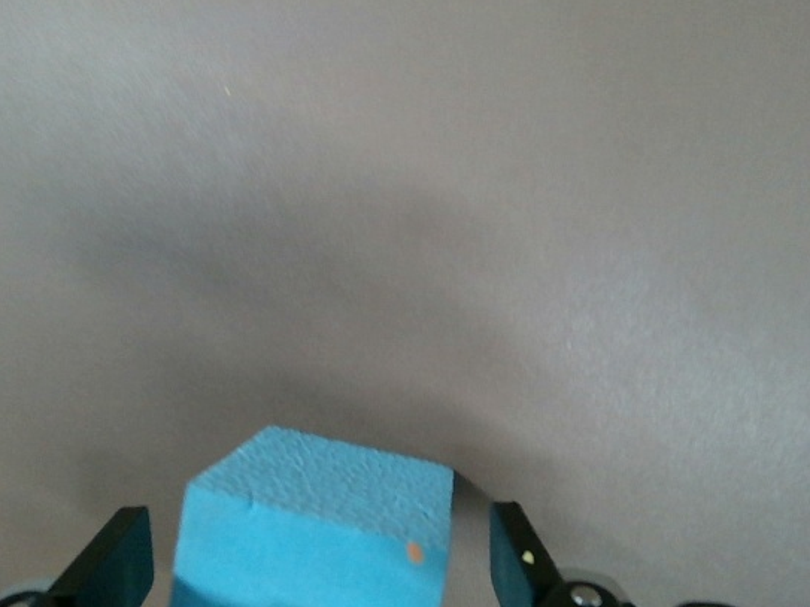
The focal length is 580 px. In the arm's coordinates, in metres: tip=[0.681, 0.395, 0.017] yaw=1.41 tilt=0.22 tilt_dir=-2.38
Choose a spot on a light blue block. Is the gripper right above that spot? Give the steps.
Light blue block: pixel (312, 552)
Spot straight below the gripper: (322, 510)
Error right in the image ≈ 0.009 m
Error up in the image ≈ 0.008 m (measured in the arm's xy plane; from this camera angle, the point appears below the landing spot)
Image right, in the arm's axes = (cos(yaw), sin(yaw)) = (cos(1.41), sin(1.41)) = (0.160, 0.987)
Image up, in the arm's axes = (-sin(yaw), cos(yaw)) = (-0.987, 0.160)
Move = error right * image right + error up * image up = 0.009 * (0.160, 0.987) + 0.008 * (-0.987, 0.160) = (-0.006, 0.010) m
Target = tip + move = (0.681, 0.395) + (-0.006, 0.010) = (0.675, 0.405) m
Distance to move = sqrt((-0.006)^2 + 0.010^2) = 0.012 m
Lined up (within 0.02 m)? 0.012 < 0.02, so yes
